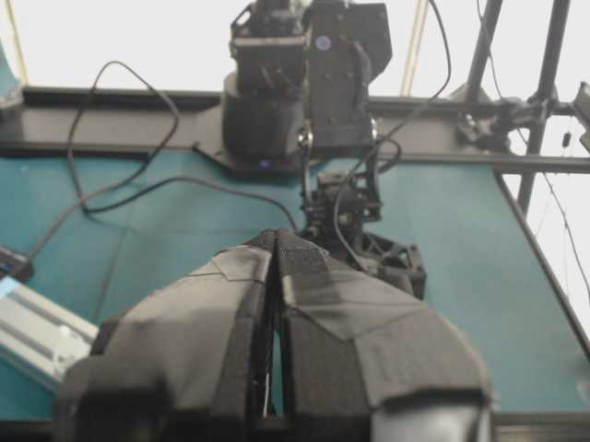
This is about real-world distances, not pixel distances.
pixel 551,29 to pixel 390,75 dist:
72 centimeters
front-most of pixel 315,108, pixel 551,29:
pixel 315,108
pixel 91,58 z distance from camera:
142 centimeters
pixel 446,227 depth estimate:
70 centimeters
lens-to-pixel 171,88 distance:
93 centimeters
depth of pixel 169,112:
89 centimeters
